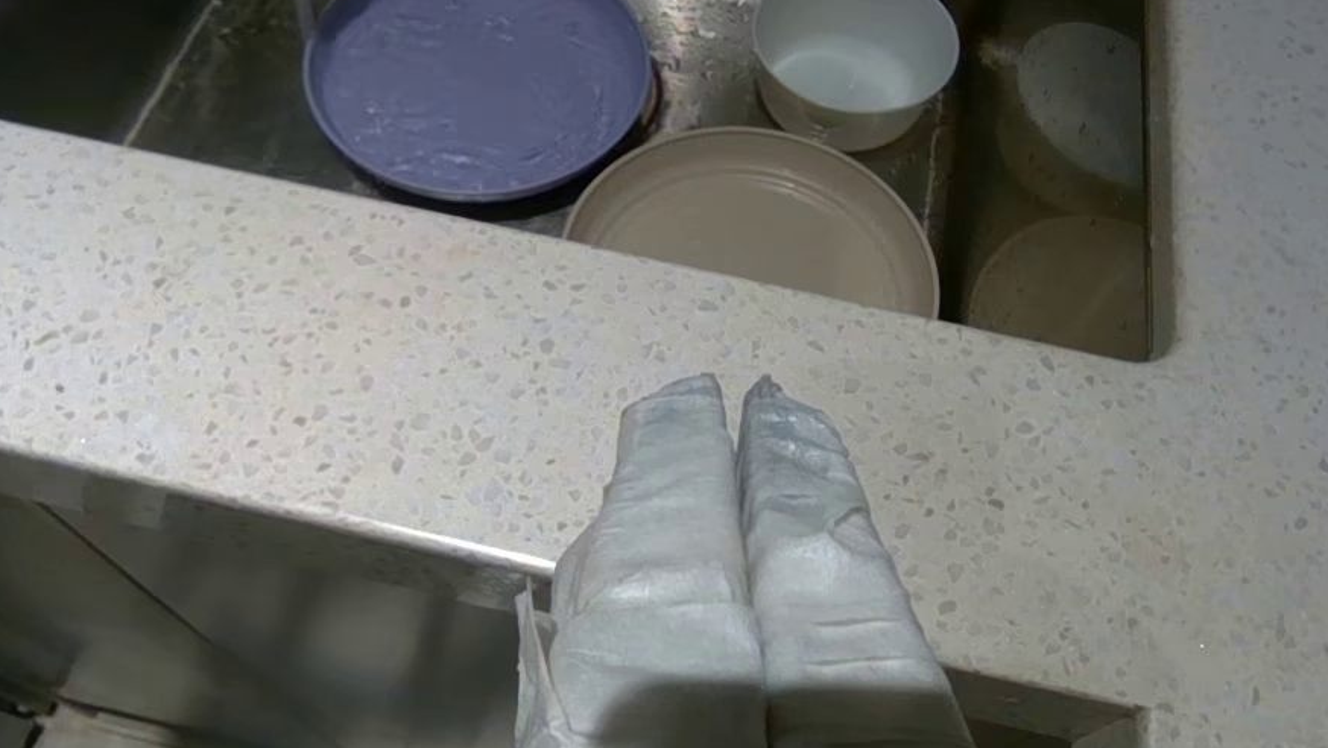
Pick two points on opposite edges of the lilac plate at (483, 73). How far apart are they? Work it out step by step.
Actual size ~ 19.9 cm
Edge pixels: (304, 73), (651, 73)
Size in pixels = 651 - 304 = 347 px
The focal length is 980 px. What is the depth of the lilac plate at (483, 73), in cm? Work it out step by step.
Depth = focal length * actual size / size in pixels = 980 * 19.9 / 347 = 56.2 cm
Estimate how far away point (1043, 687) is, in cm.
22.4
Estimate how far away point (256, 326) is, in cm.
25.7
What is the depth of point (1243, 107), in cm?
31.1
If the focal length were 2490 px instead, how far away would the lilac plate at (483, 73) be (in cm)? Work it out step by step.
Depth = focal length * actual size / size in pixels = 2490 * 19.9 / 347 = 142.8 cm
